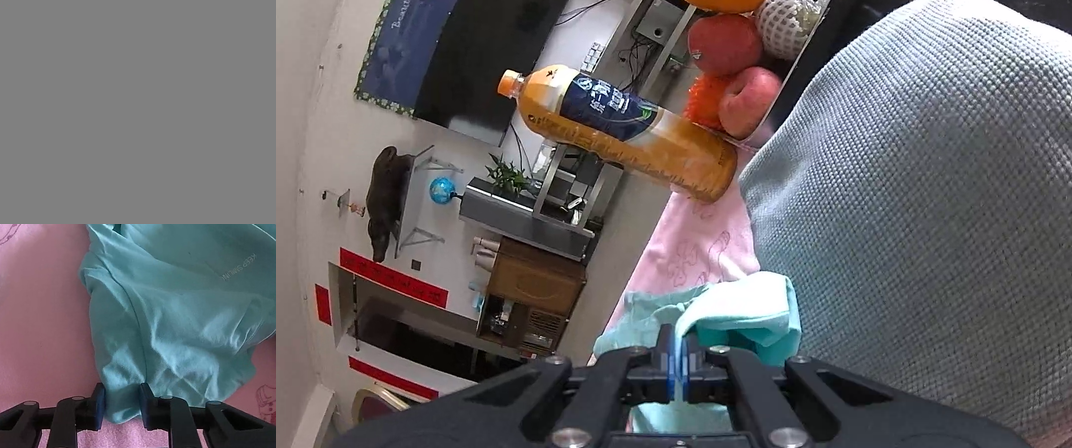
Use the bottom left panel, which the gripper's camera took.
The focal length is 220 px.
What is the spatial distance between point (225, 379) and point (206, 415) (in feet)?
0.351

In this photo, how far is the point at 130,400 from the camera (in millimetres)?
148

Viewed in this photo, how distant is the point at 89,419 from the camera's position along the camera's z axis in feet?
0.308

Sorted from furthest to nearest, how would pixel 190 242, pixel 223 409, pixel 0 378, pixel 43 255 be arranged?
pixel 190 242
pixel 43 255
pixel 0 378
pixel 223 409

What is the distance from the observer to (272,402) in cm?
20.9

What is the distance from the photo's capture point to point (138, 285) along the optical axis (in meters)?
0.179

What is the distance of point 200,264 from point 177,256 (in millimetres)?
26

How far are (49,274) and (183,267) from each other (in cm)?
12.8

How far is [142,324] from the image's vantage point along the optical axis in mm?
161

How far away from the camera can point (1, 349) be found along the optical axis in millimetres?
150

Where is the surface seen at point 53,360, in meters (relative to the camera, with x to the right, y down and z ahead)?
(-0.065, 0.019, 0.161)

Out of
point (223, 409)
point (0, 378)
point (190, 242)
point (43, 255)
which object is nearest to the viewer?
point (223, 409)

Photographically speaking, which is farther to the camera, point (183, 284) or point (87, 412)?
point (183, 284)

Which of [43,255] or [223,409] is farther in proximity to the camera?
[43,255]

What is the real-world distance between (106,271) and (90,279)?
0.061 ft

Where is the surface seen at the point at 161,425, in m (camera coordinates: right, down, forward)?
(0.012, 0.043, 0.100)

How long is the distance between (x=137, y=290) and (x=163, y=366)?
62 millimetres

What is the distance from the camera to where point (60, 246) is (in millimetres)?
194

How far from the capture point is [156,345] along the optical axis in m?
0.160

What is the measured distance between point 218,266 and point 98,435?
7.67 inches

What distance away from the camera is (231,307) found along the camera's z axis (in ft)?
0.614

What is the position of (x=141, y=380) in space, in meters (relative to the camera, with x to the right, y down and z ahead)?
(0.002, 0.031, 0.154)
